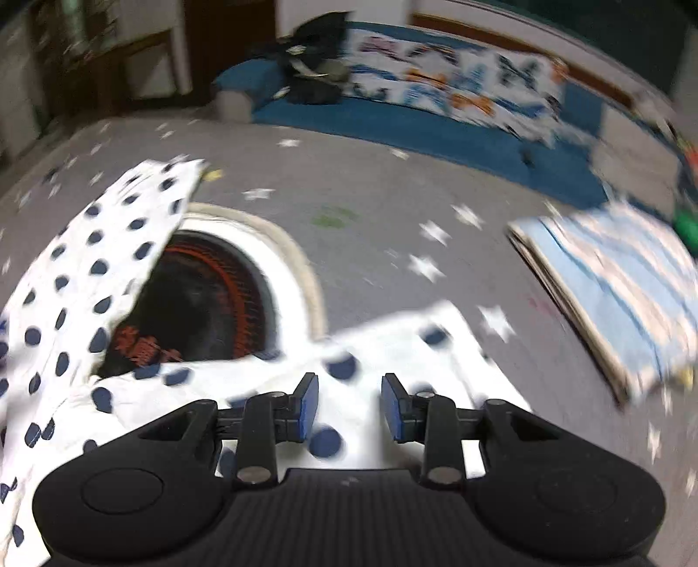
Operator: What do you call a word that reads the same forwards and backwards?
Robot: A palindrome
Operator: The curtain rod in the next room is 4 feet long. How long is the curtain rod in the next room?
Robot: 4 feet
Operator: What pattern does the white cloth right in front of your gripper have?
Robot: It has dark blue polka dots scattered over it.
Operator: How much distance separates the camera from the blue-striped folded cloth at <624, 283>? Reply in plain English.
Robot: The blue-striped folded cloth at <624, 283> is at a depth of 207 mm.
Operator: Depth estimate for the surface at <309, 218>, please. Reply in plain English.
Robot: The photo places the surface at <309, 218> at a depth of 286 mm.
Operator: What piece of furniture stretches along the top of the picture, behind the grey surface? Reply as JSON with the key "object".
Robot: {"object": "sofa"}
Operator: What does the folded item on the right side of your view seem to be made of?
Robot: It seems to be made of soft fabric.
